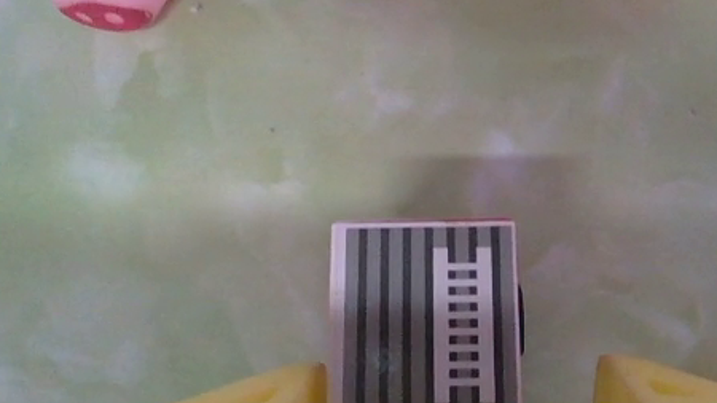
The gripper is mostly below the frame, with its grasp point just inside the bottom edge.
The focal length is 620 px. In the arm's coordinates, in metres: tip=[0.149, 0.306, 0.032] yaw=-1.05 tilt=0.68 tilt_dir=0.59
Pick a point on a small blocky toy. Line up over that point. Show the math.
Small blocky toy: pixel (424, 322)
Spot straight below the gripper: (463, 390)
Offset right in the picture ≈ -0.004 m
Offset up in the picture ≈ 0.011 m
Picture right, in the arm's axes = (cos(yaw), sin(yaw)) = (cos(-1.05), sin(-1.05)) = (0.498, -0.867)
Picture up, in the arm's axes = (-sin(yaw), cos(yaw)) = (0.867, 0.498)
Move = offset right × picture right + offset up × picture up = -0.004 × (0.498, -0.867) + 0.011 × (0.867, 0.498) = (0.008, 0.009) m
New position = tip + move = (0.149, 0.306) + (0.008, 0.009) = (0.157, 0.315) m
Distance to move = √(0.008² + 0.009²) = 0.012 m
Lined up to begin with (within 0.02 m)? 0.012 < 0.02, so yes
